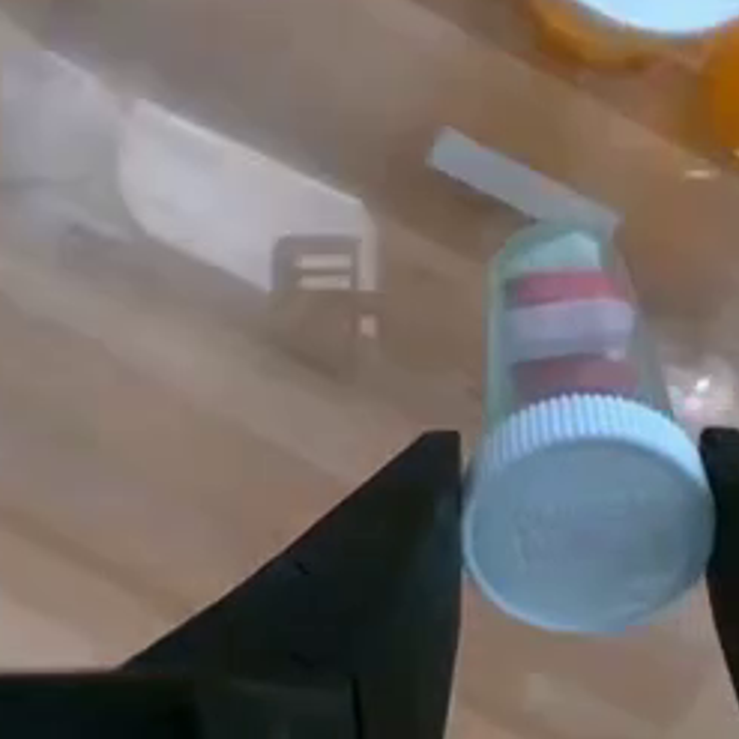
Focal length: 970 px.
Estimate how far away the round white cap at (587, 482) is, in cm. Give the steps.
Real span ~ 2.4 cm
Edges: (587, 396), (587, 629)
Span in pixels = 629 - 396 = 233 px
Distance from the camera = focal length * real span / span in pixels = 970 * 2.4 / 233 = 10.0 cm
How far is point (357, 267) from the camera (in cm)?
21.8
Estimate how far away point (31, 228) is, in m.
0.214
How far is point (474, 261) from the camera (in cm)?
21.9
